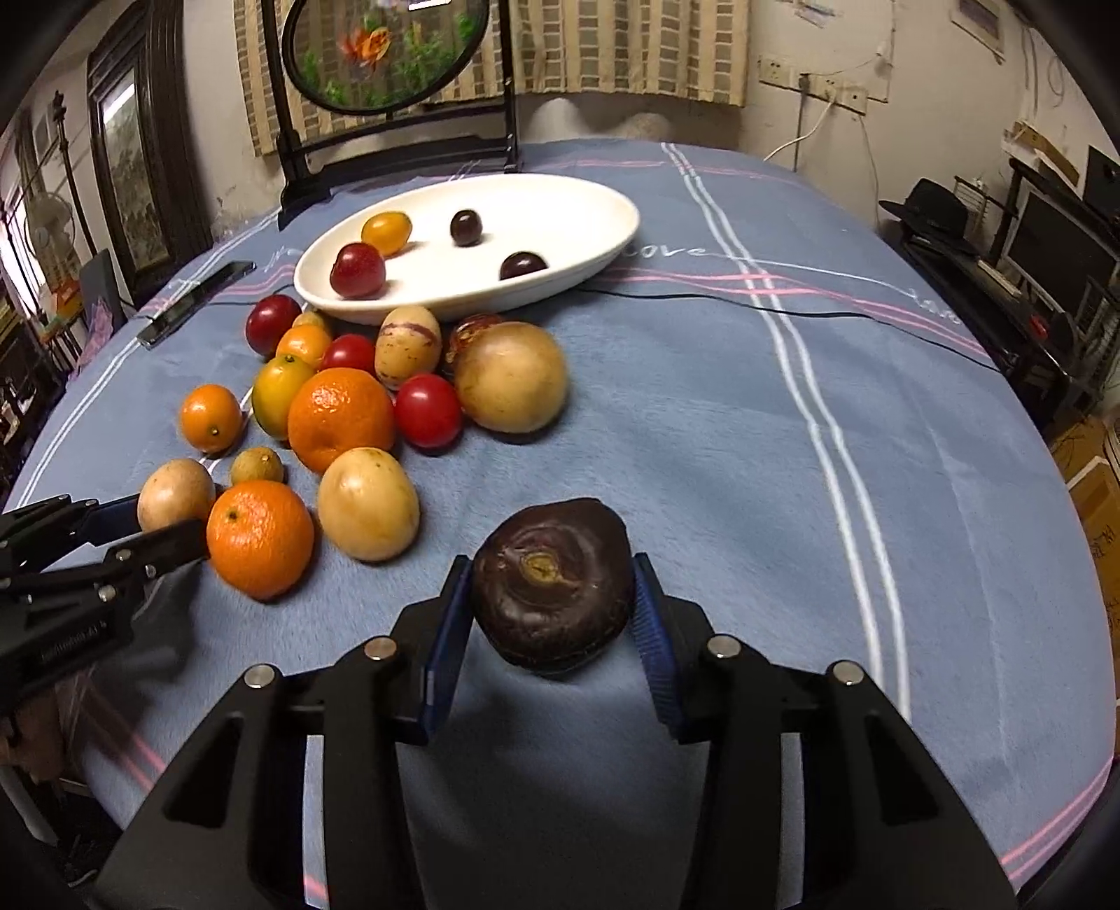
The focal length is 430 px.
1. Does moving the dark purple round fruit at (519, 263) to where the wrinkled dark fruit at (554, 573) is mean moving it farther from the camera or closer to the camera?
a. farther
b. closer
b.
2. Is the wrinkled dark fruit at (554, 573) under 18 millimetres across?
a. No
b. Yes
a.
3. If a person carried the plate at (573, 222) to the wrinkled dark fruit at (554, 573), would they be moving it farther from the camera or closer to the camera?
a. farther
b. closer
b.
